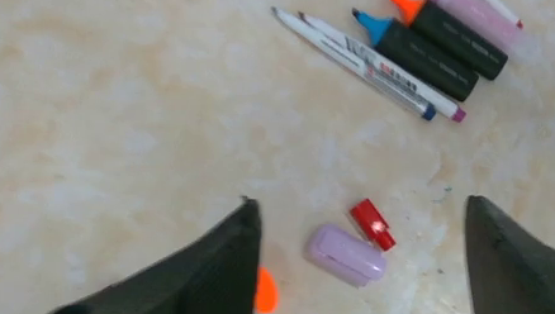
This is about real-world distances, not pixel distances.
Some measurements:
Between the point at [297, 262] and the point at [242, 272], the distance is twenty-one centimetres.
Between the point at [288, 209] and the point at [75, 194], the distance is twelve centimetres.
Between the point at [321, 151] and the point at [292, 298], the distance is nine centimetres.
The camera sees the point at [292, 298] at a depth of thirty-three centimetres.
